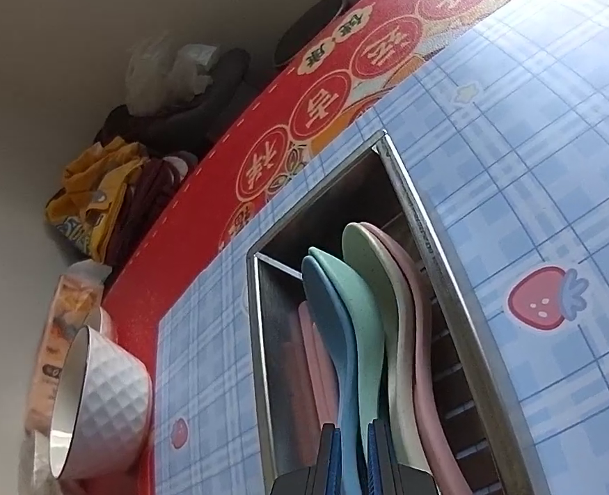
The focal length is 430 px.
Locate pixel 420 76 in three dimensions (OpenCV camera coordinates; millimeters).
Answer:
(70, -112, 254)

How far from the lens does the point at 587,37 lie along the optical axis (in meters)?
0.166

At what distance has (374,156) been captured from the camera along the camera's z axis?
0.183m

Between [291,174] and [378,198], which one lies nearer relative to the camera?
[378,198]

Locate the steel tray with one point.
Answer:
[456,306]

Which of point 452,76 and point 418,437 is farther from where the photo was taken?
point 452,76

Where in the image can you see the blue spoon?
[341, 355]

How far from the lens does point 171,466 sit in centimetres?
28.3

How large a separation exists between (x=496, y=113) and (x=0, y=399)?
78.9 centimetres

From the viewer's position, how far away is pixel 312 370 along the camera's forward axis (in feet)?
0.610

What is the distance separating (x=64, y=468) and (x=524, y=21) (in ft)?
1.500

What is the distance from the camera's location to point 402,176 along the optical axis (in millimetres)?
157

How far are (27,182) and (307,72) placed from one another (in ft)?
2.737

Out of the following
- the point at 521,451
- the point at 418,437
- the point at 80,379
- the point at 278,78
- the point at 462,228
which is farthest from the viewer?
the point at 278,78

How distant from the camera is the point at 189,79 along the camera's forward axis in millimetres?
892

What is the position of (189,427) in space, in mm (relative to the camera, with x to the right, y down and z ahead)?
(-85, 125, 283)

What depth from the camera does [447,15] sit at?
0.876 feet

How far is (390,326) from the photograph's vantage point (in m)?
0.131

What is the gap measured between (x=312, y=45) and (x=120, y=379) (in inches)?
14.78
